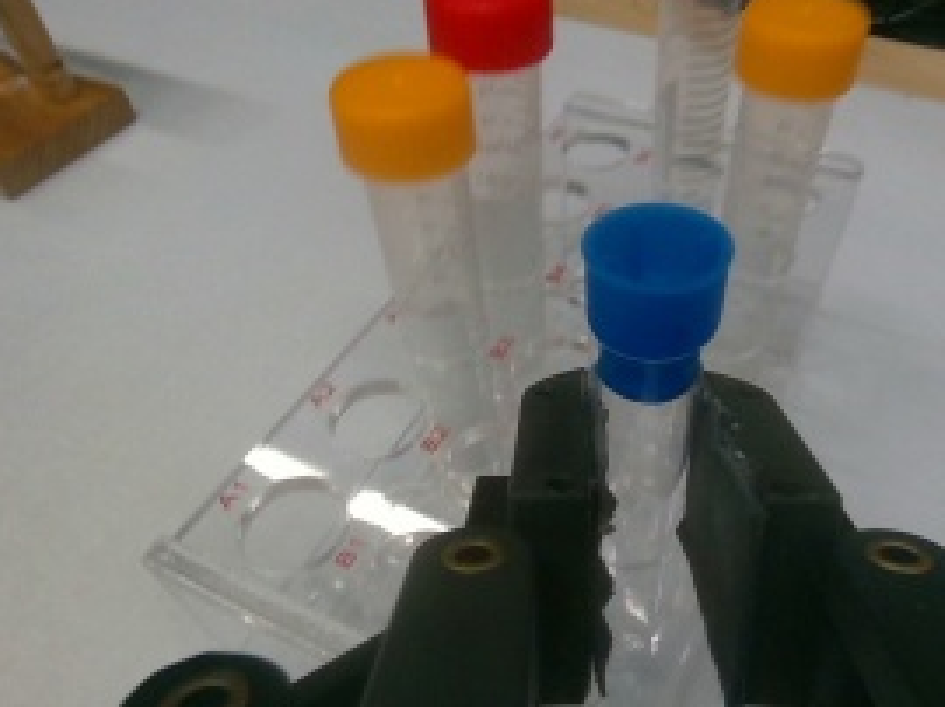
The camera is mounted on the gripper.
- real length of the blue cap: 0.02 meters
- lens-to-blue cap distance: 0.07 meters
